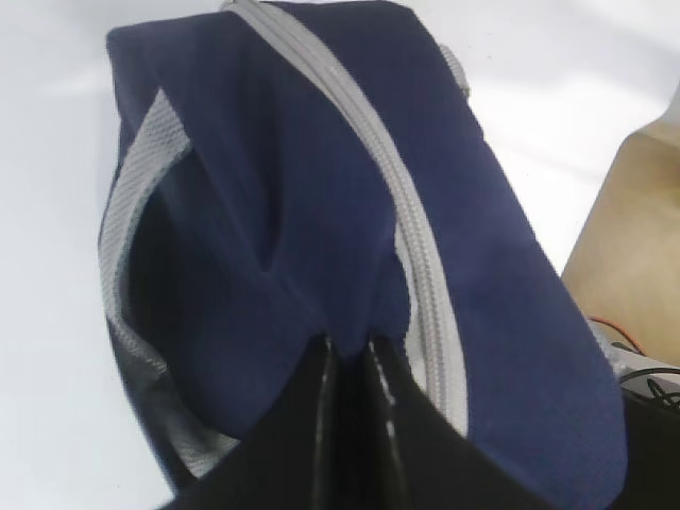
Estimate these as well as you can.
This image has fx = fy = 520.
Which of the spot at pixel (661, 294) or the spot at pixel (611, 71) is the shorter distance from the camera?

the spot at pixel (611, 71)

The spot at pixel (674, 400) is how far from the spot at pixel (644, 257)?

approximately 0.651 meters

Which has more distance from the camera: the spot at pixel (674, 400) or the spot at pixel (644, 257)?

the spot at pixel (644, 257)

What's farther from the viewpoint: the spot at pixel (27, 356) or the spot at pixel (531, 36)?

the spot at pixel (531, 36)

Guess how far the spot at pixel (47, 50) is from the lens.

approximately 0.403 meters

